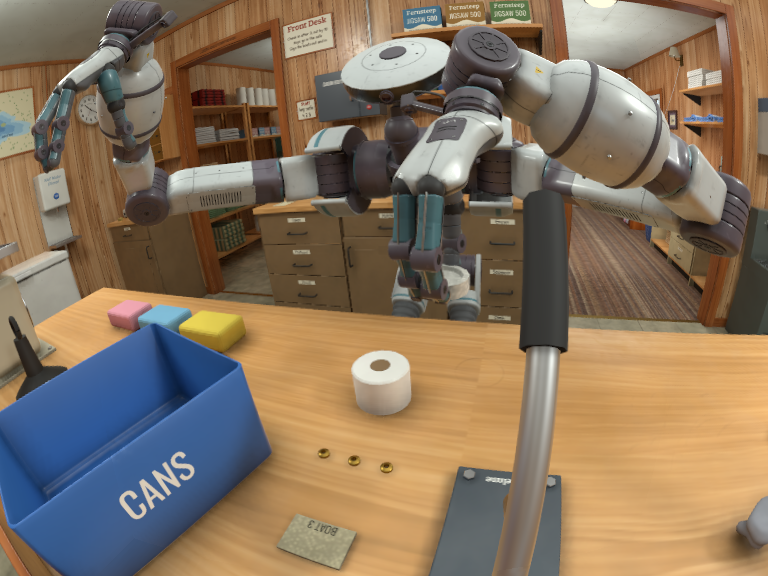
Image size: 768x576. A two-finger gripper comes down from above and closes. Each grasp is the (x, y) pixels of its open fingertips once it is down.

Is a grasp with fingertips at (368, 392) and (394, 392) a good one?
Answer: No

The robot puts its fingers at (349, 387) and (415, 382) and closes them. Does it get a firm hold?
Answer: Yes

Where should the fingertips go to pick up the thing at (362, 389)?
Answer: [[345, 390], [418, 382]]

